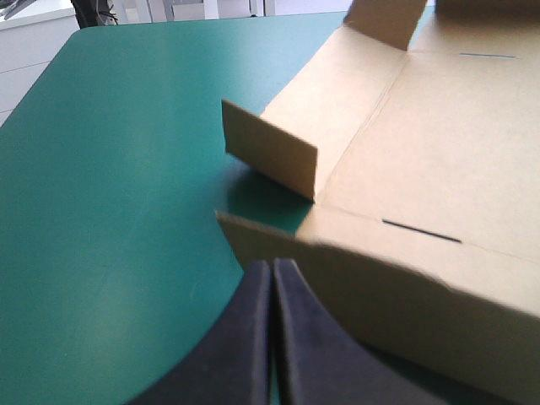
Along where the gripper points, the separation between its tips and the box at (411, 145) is 12 in.
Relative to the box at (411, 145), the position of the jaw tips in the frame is lower.
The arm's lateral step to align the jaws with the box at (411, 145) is 6 in right.
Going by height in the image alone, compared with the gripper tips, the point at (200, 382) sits lower.
